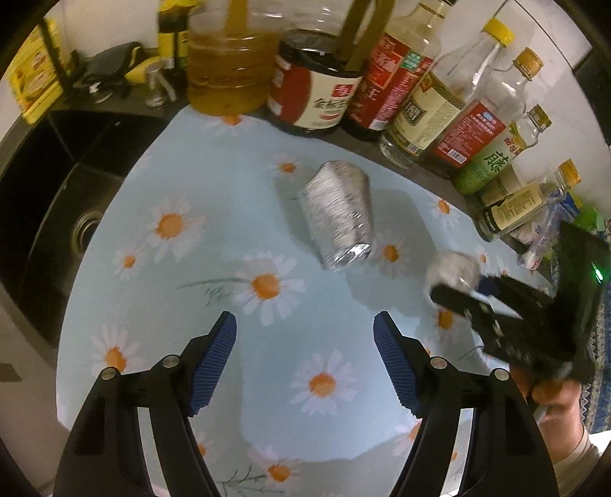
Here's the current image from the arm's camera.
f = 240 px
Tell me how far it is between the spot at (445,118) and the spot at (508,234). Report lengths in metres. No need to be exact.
~0.30 m
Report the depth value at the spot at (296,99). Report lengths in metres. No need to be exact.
~0.21 m
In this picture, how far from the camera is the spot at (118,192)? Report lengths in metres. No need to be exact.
~0.18 m
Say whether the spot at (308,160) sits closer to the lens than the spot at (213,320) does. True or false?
False
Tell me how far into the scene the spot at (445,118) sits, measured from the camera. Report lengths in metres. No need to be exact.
~0.19 m
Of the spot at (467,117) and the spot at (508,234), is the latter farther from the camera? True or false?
True
